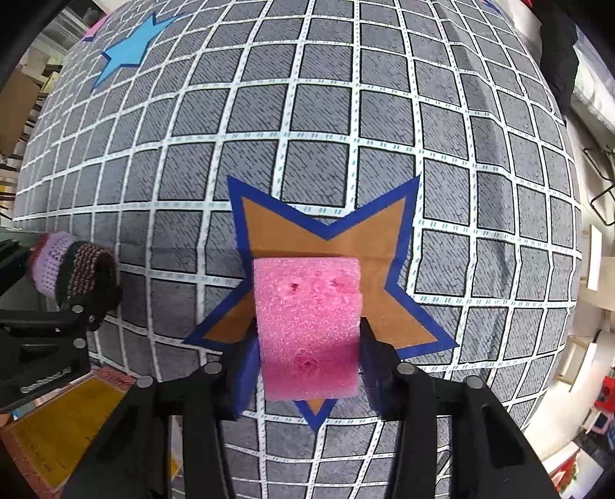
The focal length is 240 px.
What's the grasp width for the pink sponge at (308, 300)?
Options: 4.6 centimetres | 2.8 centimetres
4.6 centimetres
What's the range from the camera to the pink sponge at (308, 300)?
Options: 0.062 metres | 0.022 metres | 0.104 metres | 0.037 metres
0.104 metres
